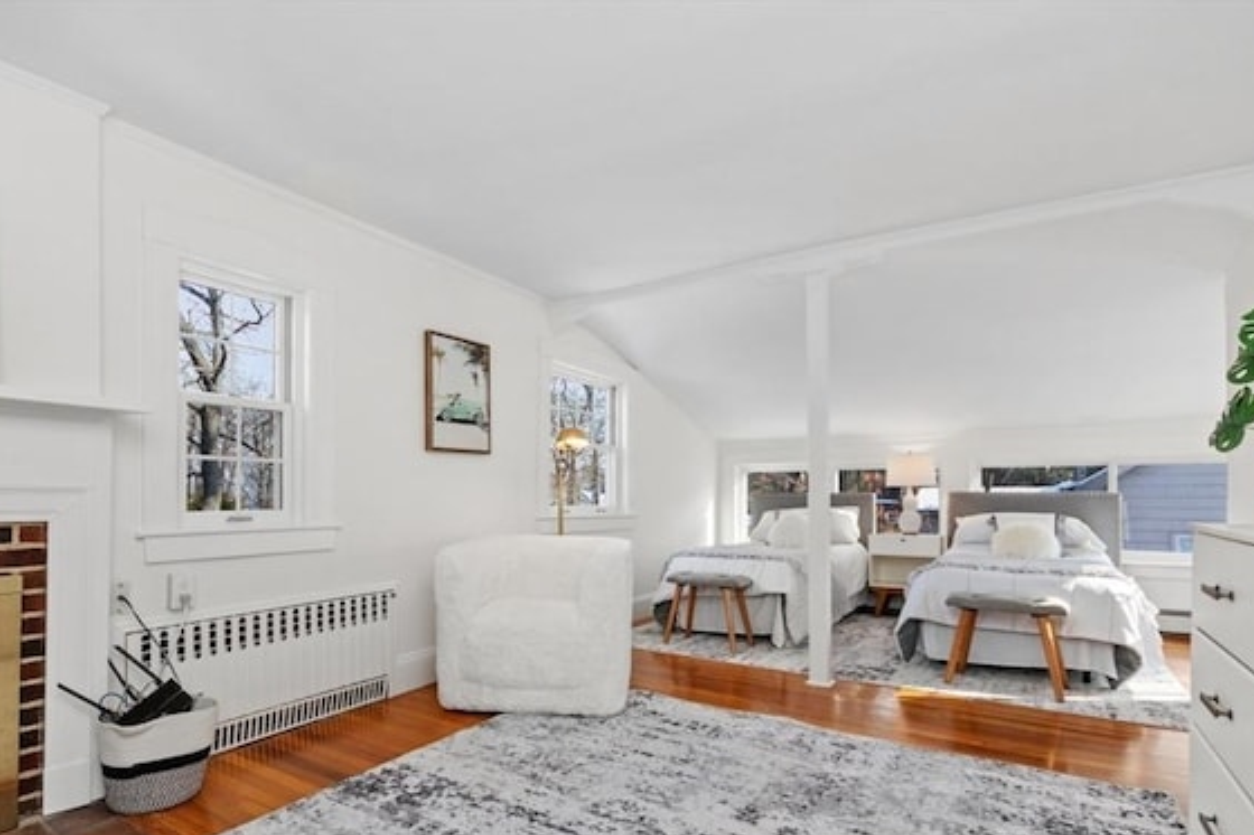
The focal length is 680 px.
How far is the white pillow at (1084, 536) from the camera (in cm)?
510.9
